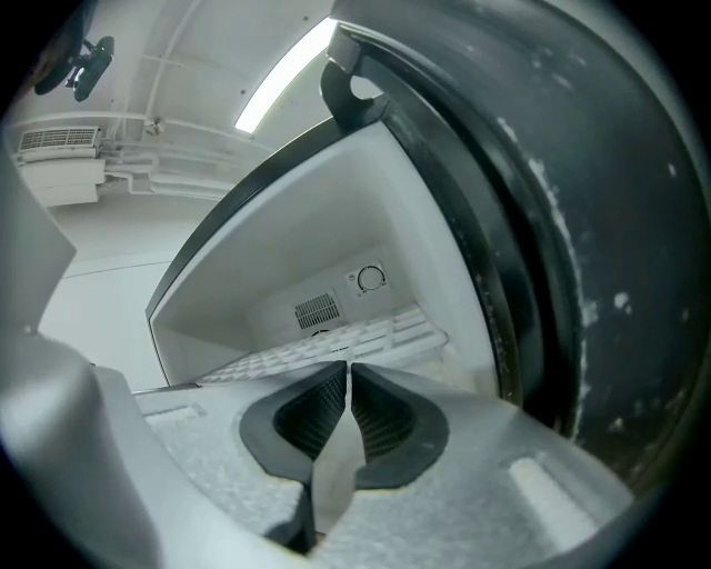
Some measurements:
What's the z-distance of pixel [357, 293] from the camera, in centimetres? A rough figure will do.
approx. 29 cm

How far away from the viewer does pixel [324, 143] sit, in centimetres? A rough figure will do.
approx. 7 cm

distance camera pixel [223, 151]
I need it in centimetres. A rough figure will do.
approx. 153 cm

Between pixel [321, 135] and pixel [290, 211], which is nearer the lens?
pixel [321, 135]

